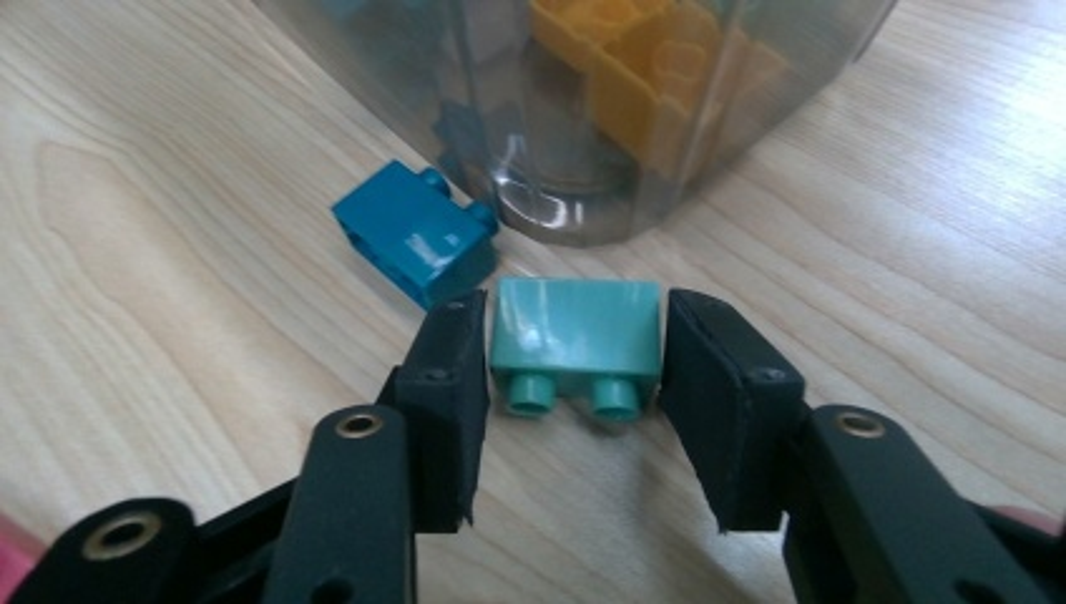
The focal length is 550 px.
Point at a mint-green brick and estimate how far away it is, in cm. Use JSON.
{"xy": [574, 330], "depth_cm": 8.7}
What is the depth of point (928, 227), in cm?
12.5
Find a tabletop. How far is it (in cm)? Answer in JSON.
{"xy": [154, 313], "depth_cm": 12.7}
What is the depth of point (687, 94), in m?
0.092
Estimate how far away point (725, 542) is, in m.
0.097
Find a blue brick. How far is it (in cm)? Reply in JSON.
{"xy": [408, 232], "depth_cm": 11.5}
